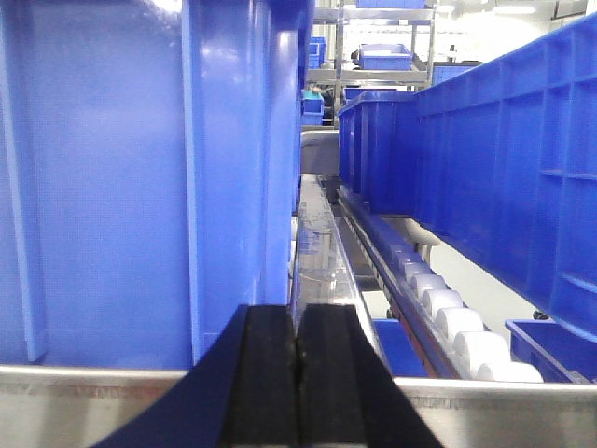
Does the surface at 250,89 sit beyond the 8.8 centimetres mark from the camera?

yes

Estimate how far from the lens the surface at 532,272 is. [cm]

29.9 centimetres

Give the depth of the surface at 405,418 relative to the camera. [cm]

7.0 centimetres

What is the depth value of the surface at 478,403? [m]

0.202 metres

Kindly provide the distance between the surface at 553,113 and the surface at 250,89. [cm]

18.6 centimetres

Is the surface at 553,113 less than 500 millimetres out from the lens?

yes

